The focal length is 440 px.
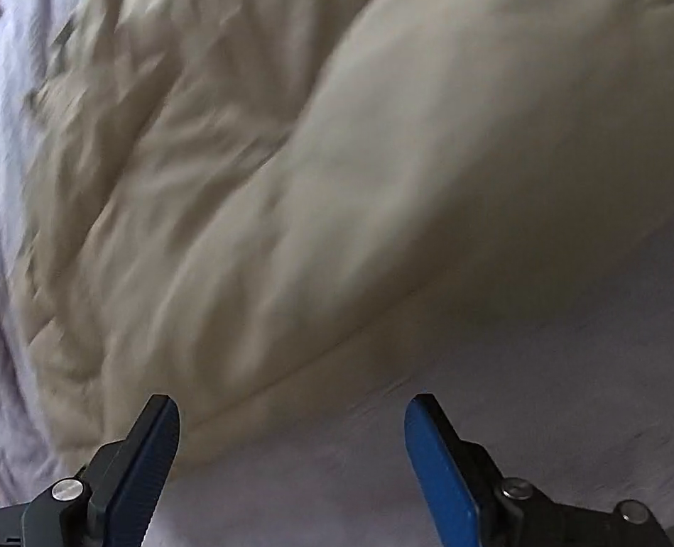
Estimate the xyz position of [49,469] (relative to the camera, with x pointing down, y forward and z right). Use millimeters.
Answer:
(392, 675, -568)

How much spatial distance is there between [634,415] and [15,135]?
2.268 feet

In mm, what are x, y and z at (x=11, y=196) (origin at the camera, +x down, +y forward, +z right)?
(-123, 519, -484)

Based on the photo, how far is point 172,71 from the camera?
8.29 inches

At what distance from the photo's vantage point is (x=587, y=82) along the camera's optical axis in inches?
3.80

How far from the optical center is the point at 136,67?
22.9cm

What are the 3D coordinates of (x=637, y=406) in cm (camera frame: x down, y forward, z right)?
(4.4, 12.2, 10.6)

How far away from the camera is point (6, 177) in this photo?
52.1cm

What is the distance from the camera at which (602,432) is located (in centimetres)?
13.0

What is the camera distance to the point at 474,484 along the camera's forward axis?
80 millimetres

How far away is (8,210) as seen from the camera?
1.784ft

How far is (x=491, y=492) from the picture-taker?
7.6 cm

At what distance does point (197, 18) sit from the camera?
19.6 cm
